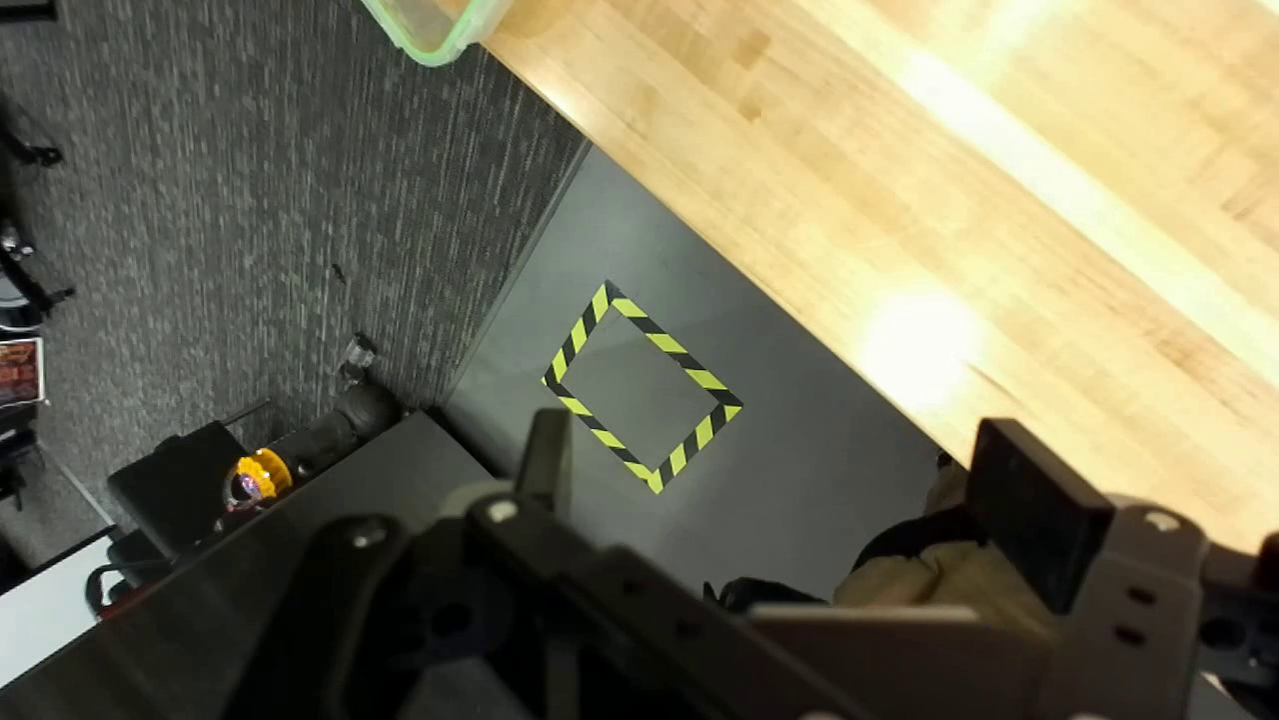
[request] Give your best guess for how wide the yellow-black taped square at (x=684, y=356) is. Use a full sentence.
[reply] The real width of the yellow-black taped square at (x=684, y=356) is roughly 0.51 meters.
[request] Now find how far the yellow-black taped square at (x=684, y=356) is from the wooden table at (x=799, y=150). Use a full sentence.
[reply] The actual distance between the wooden table at (x=799, y=150) and the yellow-black taped square at (x=684, y=356) is close to 1.41 meters.
